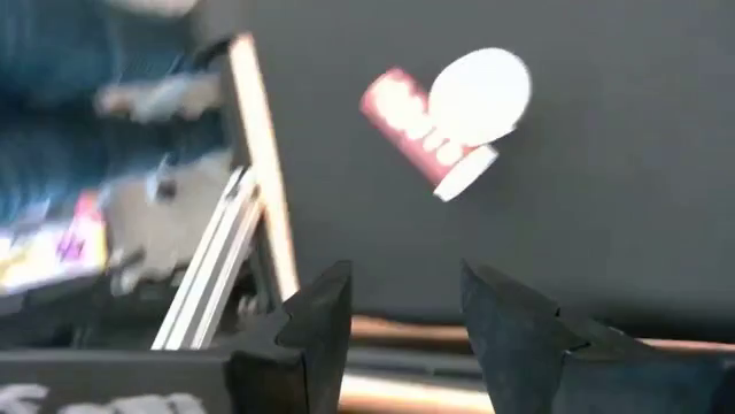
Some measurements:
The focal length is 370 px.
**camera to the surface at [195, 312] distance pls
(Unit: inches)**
7.7

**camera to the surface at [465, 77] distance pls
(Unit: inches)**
4.7

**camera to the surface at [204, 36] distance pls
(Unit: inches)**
8.9

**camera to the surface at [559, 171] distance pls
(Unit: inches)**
6.4

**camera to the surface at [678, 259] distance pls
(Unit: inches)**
6.0

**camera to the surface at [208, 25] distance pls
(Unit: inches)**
8.8

